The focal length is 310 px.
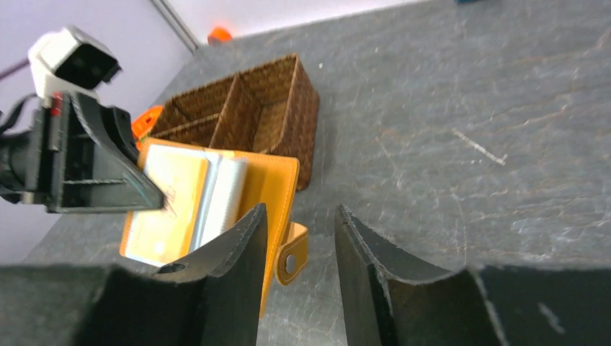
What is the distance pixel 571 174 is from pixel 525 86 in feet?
0.40

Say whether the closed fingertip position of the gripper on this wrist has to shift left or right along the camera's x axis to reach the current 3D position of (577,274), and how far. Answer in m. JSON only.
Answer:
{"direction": "right", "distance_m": 0.031}

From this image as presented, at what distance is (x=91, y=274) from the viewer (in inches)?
1.33

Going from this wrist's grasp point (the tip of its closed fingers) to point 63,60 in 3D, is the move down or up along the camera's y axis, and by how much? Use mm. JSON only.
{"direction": "up", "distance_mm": 111}

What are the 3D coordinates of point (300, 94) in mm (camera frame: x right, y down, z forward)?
(-4, -107, 418)

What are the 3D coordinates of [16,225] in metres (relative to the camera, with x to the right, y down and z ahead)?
(-0.600, 0.109, 0.646)

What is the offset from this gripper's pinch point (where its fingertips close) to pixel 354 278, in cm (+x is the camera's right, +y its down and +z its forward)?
(1.6, 1.2, -6.3)

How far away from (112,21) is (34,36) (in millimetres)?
166

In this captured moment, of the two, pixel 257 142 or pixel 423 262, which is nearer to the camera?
pixel 423 262

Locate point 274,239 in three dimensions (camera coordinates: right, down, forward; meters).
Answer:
(-0.019, 0.044, 0.208)

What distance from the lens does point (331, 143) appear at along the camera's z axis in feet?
1.38

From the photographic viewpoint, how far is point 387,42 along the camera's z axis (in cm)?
50.1

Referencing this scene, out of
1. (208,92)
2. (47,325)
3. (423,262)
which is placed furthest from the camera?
(208,92)

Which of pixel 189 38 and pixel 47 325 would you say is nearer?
pixel 47 325

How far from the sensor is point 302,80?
1.427 ft

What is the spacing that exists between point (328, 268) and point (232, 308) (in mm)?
258

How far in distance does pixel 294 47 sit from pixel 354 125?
0.29 m

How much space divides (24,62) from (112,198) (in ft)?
2.01

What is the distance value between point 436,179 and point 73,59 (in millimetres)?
354

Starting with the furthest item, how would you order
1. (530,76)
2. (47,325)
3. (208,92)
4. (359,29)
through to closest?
(359,29), (208,92), (530,76), (47,325)

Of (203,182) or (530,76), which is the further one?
(530,76)

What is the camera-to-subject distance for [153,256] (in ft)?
0.79

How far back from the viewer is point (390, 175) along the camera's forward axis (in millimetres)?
350

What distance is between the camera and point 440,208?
304 millimetres

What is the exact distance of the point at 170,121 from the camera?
1.753ft

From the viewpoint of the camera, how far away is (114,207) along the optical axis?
0.24m

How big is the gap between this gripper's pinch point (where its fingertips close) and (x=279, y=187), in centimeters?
7.7
